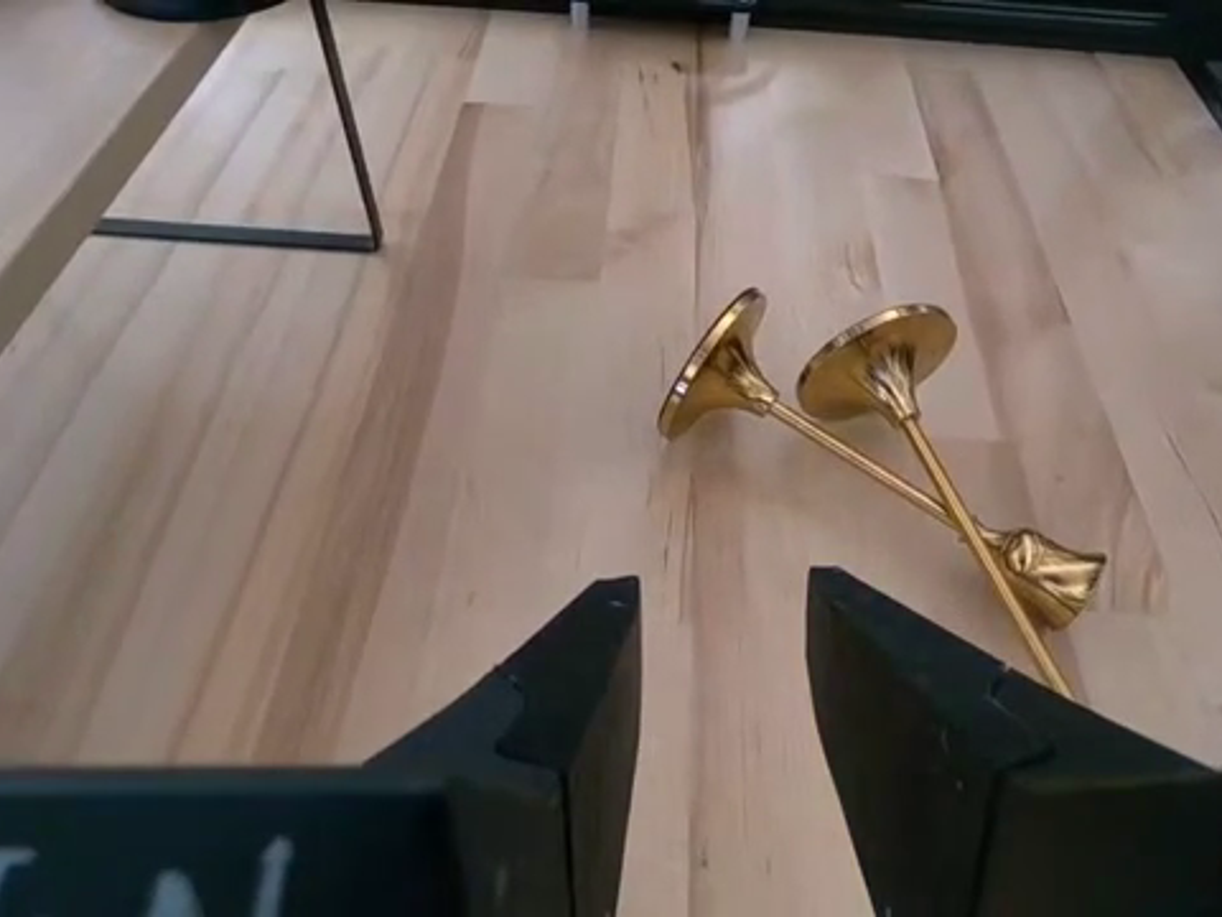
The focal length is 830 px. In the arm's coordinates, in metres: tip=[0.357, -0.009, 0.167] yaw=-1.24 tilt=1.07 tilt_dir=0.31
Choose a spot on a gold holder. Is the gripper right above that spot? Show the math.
Gold holder: at (724, 383)
Spot straight below the gripper: (664, 914)
Offset right in the picture ~ 0.020 m
Offset up in the picture ~ 0.166 m
Picture right, in the arm's axes = (cos(yaw), sin(yaw)) = (cos(-1.24), sin(-1.24)) = (0.325, -0.946)
Picture up, in the arm's axes = (-sin(yaw), cos(yaw)) = (0.946, 0.325)
Move = offset right * picture right + offset up * picture up = 0.020 * (0.325, -0.946) + 0.166 * (0.946, 0.325) = (0.164, 0.035) m
Target = tip + move = (0.357, -0.009) + (0.164, 0.035) = (0.521, 0.026) m
Length of the move = sqrt(0.164**2 + 0.035**2) = 0.168 m
Lined up (within 0.02 m)? 0.168 >= 0.02, so no
